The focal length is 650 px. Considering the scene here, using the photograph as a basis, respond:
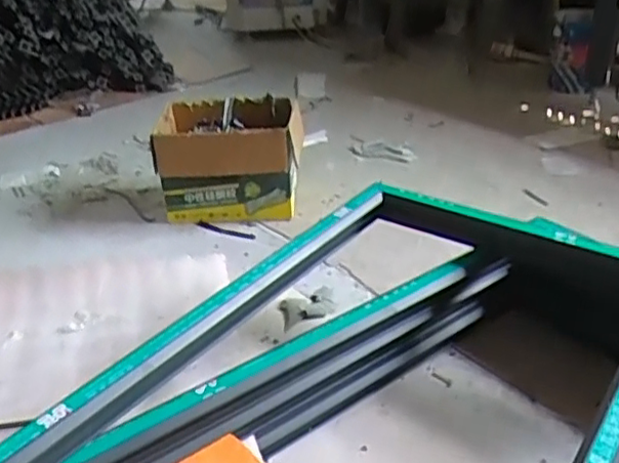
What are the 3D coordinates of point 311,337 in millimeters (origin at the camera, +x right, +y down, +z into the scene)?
(2, 149, 917)

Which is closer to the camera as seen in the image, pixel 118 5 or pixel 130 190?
pixel 130 190

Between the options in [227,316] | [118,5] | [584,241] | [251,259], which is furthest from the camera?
[118,5]

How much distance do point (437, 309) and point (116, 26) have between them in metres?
1.870

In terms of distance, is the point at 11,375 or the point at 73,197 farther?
the point at 73,197

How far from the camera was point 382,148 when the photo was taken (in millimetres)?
2014

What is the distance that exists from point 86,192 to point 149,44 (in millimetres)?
971

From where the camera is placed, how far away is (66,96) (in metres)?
2.484

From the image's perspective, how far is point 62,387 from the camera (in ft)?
3.689

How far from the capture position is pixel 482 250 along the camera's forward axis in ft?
3.440

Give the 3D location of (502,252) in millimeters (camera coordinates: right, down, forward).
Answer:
(309, 34, 1046)

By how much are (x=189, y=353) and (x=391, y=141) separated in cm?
136.6

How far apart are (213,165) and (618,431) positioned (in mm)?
1118

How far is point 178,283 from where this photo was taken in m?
1.389

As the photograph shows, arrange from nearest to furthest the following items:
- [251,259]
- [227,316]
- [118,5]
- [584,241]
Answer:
[227,316]
[584,241]
[251,259]
[118,5]

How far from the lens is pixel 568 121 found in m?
1.993

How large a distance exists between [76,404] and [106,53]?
1985 millimetres

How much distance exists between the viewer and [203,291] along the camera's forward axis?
1.364 meters

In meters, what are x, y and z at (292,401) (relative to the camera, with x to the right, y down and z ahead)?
(-0.024, 0.245, 0.945)

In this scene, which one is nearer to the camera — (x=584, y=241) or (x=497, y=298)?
(x=584, y=241)

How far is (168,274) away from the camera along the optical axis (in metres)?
1.410

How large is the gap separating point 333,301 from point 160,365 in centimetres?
59.5

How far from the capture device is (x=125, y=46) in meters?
2.489
